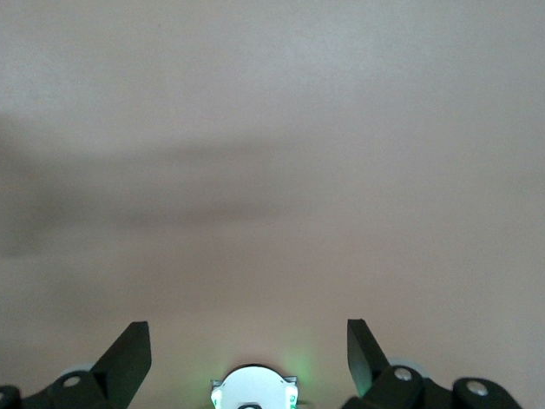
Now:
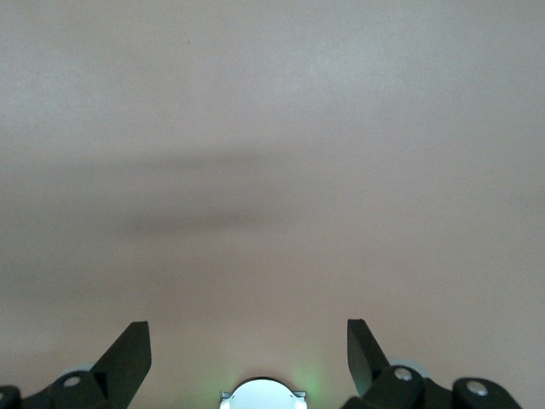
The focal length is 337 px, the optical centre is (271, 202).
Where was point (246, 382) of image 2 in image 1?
[237, 369]
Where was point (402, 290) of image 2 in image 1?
[388, 273]
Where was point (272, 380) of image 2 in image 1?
[263, 367]
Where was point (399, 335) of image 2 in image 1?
[387, 318]
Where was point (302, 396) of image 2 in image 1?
[293, 381]
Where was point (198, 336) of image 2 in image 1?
[186, 326]
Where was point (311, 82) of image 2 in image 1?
[288, 64]
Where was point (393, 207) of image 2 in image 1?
[377, 190]
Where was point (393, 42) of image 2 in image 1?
[371, 19]
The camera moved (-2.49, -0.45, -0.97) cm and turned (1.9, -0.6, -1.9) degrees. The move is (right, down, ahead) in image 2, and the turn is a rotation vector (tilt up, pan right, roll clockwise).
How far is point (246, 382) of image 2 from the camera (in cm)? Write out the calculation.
Same point in image 1: (237, 369)
Lens distortion: small
Without the rotation = (237, 369) rotated by (-1.9, 0.6, 1.9) degrees = (234, 382)
Disparity in x = 234 - 246 = -12 px
Pixels from centre = 234 - 271 = -37 px
Depth = (focal length * move right - pixels from centre * move ahead) / disparity = (337 * (-2.49) - (-37) * (-0.97)) / (-12) = (-839.13 - 35.89) / (-12) = -875.02 / (-12) = 72.9 cm
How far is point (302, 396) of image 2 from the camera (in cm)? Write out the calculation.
Same point in image 1: (293, 381)
Lens distortion: small
Without the rotation = (293, 381) rotated by (-1.9, 0.6, 1.9) degrees = (291, 396)
Disparity in x = 291 - 302 = -11 px
Pixels from centre = 291 - 271 = 20 px
Depth = (focal length * move right - pixels from centre * move ahead) / disparity = (337 * (-2.49) - 20 * (-0.97)) / (-11) = (-839.13 - (-19.4)) / (-11) = -819.73 / (-11) = 74.5 cm
